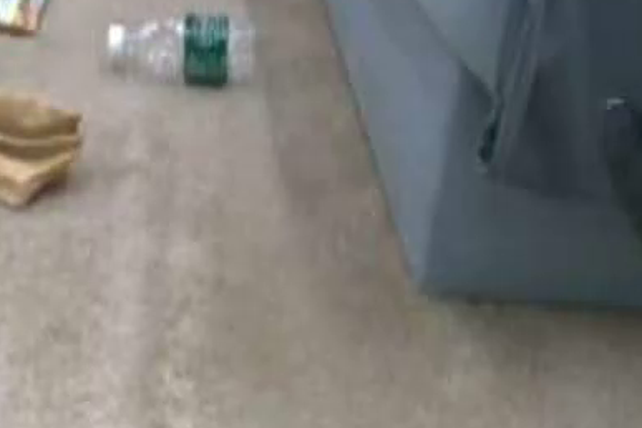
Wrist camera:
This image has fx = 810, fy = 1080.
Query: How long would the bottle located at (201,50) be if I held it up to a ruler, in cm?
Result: 17.7 centimeters.
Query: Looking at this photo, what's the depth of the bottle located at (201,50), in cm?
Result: 96.7 centimeters.
